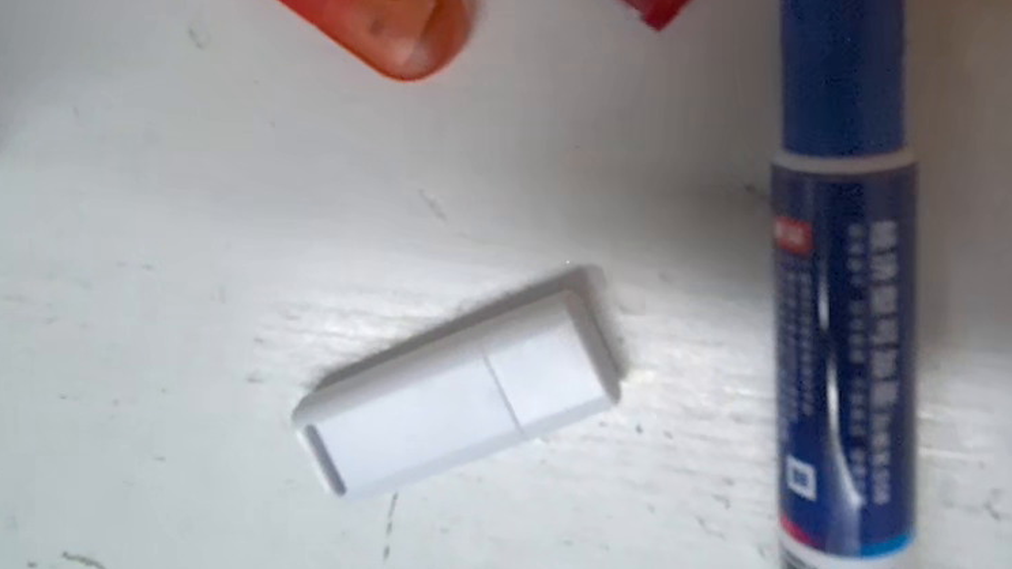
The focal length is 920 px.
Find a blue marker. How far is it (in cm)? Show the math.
Position in the image: (846, 164)
Edges: (777, 343), (914, 343)
Size in pixels = 914 - 777 = 137 px
True size ≈ 1.8 cm
Distance = focal length · true size / size in pixels = 920 · 1.8 / 137 = 12.1 cm
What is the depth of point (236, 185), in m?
0.165
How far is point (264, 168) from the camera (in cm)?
16.3
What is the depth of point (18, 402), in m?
0.189
